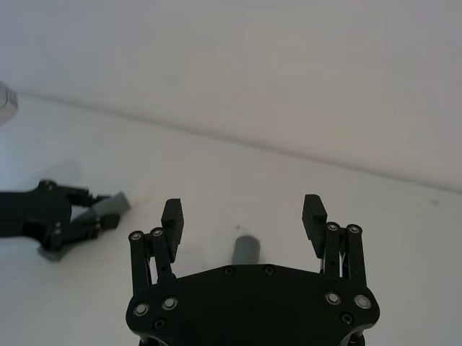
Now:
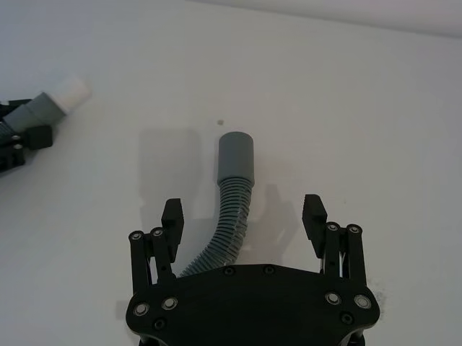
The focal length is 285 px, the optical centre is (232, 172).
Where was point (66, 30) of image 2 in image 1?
[140, 152]
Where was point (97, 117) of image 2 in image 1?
[150, 213]
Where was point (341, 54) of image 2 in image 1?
[333, 186]
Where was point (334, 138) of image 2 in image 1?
hidden
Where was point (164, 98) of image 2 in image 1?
[200, 204]
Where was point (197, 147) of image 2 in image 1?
[219, 242]
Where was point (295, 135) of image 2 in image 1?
[293, 242]
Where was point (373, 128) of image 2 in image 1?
hidden
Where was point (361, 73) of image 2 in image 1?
[347, 201]
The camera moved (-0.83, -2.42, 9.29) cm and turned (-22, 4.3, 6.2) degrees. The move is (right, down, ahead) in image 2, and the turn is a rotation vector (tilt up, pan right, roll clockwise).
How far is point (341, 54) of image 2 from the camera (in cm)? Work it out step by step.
In image 1: (333, 186)
Lens distortion: small
Without the rotation = (333, 186) rotated by (22, -4.3, -6.2) degrees = (310, 63)
Disparity in x = 310 - 341 = -31 px
Pixels from centre = 310 - 232 = 78 px
Depth = (focal length · move right - pixels from centre · move ahead) / disparity = (285 · (-0.83) - 78 · 9.29) / (-31) = (-236.55 - 724.62) / (-31) = -961.17 / (-31) = 31.0 cm
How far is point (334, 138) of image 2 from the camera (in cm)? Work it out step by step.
In image 1: hidden, so can't triangulate
Depth ≈ 26.0 cm
